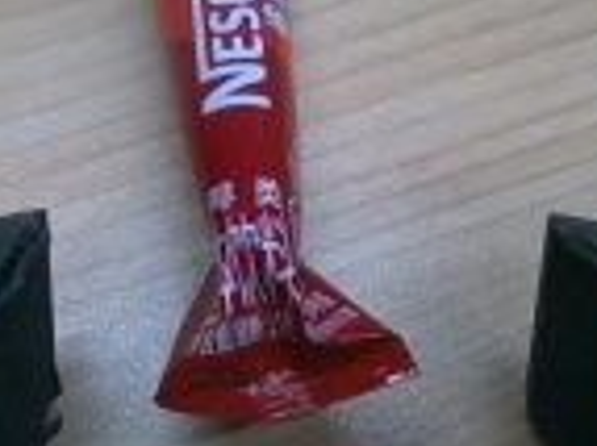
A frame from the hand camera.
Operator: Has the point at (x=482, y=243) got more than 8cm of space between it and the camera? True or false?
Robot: True
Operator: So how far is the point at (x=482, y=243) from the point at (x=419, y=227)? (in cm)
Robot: I'd say 0.8cm.
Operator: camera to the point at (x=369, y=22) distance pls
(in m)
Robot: Approximately 0.141m.
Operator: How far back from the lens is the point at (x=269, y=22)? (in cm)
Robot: About 11.8cm from the camera.
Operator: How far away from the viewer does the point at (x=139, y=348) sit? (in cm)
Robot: About 11.0cm from the camera.
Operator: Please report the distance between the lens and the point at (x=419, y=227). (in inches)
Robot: 4.8in.
